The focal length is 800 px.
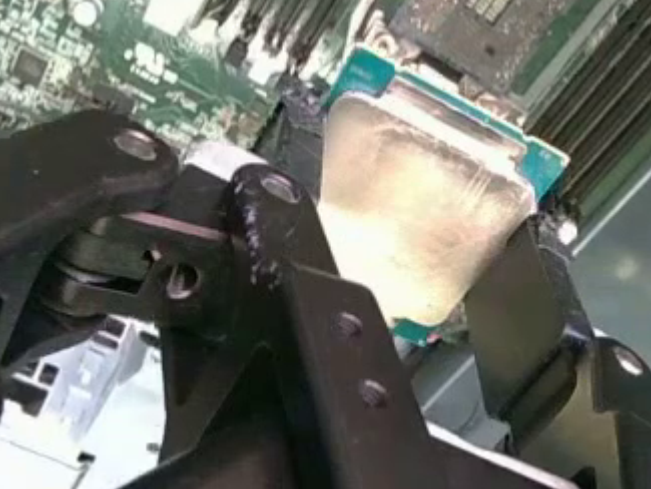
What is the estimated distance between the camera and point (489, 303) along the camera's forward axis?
14.7cm

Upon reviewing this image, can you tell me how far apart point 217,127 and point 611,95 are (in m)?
0.150

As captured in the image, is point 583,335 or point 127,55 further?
point 127,55

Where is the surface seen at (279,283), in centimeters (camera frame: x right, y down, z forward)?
(-0.5, 0.4, 9.0)

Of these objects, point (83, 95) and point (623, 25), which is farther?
point (83, 95)

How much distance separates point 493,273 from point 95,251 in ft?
0.259

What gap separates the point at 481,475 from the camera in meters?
0.085

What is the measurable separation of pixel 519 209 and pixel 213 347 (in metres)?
0.066

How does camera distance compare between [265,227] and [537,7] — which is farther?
[537,7]

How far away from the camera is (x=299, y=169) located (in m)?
0.124

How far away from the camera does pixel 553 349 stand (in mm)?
124

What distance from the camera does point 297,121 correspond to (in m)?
0.134

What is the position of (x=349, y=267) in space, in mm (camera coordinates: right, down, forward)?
(5, 4, 153)

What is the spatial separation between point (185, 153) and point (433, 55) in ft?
0.346

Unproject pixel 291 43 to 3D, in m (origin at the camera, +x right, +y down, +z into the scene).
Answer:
(-0.012, -0.072, 0.287)

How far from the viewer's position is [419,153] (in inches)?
5.49

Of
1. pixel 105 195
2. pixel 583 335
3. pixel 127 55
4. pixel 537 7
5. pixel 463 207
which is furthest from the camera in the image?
pixel 127 55

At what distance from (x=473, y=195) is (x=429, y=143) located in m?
0.013

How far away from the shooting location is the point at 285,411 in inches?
3.15

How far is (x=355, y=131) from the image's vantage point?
138mm

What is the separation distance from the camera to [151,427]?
0.962 feet

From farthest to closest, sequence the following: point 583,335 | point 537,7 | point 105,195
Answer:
point 537,7, point 583,335, point 105,195

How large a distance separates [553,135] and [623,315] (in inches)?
2.92
